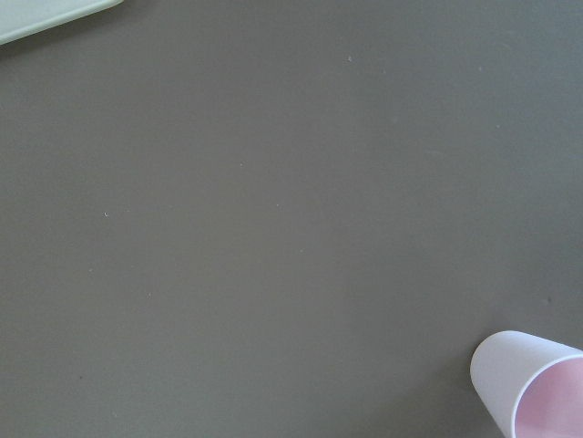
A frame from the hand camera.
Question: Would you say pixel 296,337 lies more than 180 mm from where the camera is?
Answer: yes

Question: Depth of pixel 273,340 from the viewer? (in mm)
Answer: 314 mm

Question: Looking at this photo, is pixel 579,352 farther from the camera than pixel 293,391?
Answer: no

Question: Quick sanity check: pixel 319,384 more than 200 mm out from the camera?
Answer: yes

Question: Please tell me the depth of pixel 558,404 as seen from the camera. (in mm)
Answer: 293 mm

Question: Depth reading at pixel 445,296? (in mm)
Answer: 312 mm

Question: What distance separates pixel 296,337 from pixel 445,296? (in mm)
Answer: 114 mm

